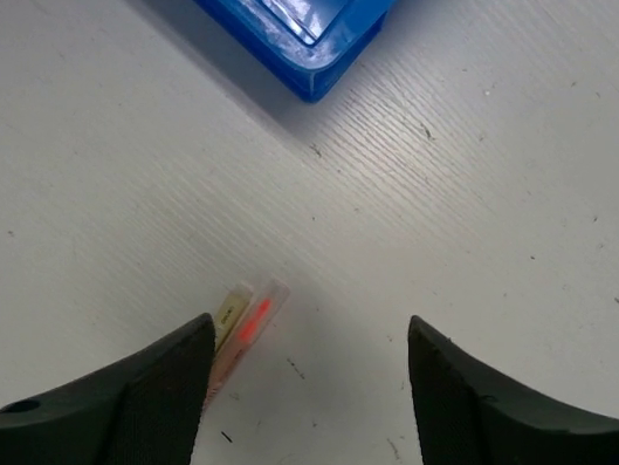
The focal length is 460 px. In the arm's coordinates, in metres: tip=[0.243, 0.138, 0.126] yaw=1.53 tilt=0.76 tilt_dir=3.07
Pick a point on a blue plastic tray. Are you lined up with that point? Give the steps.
Blue plastic tray: at (345, 18)
Going straight down, the gripper lands at: (312, 276)
Offset right in the image ≈ 0.012 m
Offset up in the image ≈ 0.107 m
Image right, in the arm's axes = (cos(yaw), sin(yaw)) = (cos(1.53), sin(1.53)) = (0.041, 0.999)
Image up, in the arm's axes = (-sin(yaw), cos(yaw)) = (-0.999, 0.041)
Move = offset right × image right + offset up × image up = 0.012 × (0.041, 0.999) + 0.107 × (-0.999, 0.041) = (-0.106, 0.016) m
Goal = tip + move = (0.243, 0.138) + (-0.106, 0.016) = (0.137, 0.154) m
Distance to move = √((-0.106)² + 0.016²) = 0.107 m
Lined up (within 0.02 m)? 0.107 ≥ 0.02, so no
